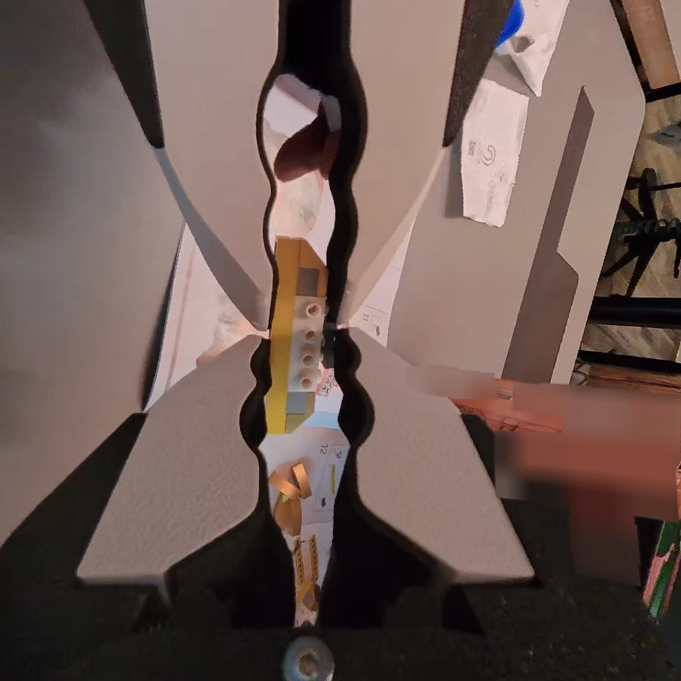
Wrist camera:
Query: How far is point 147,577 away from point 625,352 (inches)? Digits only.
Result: 140.4
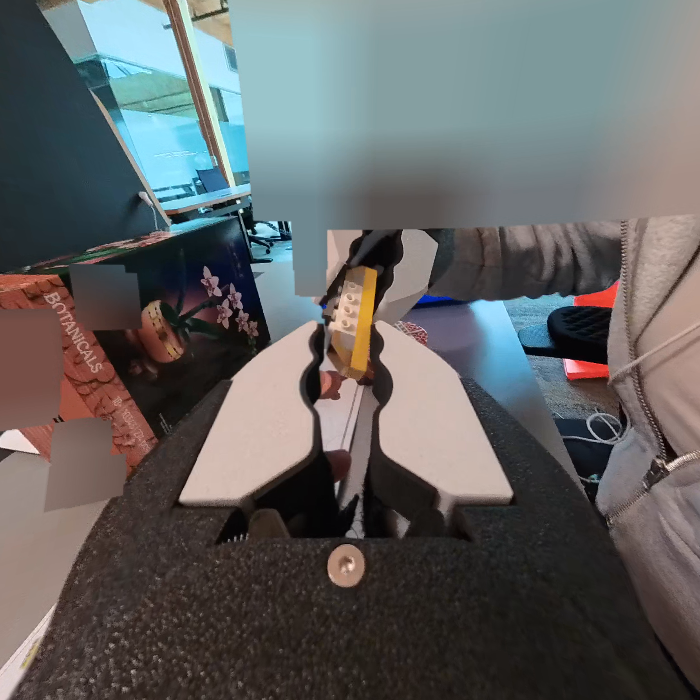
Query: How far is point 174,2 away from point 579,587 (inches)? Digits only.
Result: 218.3
